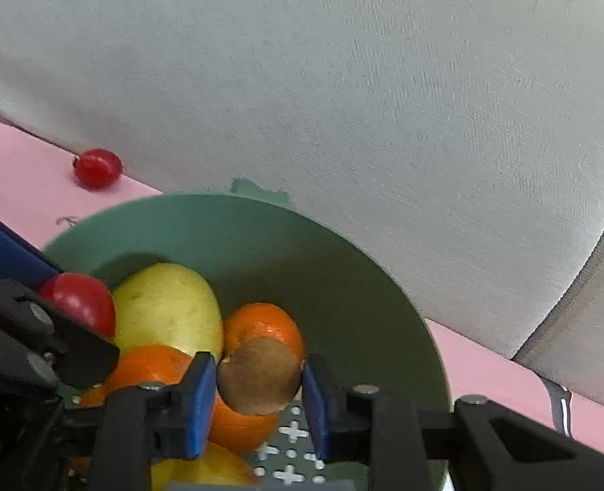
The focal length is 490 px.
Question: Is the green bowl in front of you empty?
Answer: No, it has fruit in it.

Question: what depth is the spot at pixel 372,22 at
Answer: 278 millimetres

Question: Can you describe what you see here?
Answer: A gripper holds a small round brown item over a green colander of orange, yellow and red fruit, with another small red fruit on a pink surface beside a pale grey backdrop.

Question: The spot at pixel 594,36: more than 170 millimetres from the lens or not? Write 1 for yes and 0 for no.
Answer: 1

Question: From the camera, how far is the small brown longan-like fruit near 260,376?
Answer: 136 millimetres

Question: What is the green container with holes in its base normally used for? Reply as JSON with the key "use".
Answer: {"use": "draining or holding washed food"}

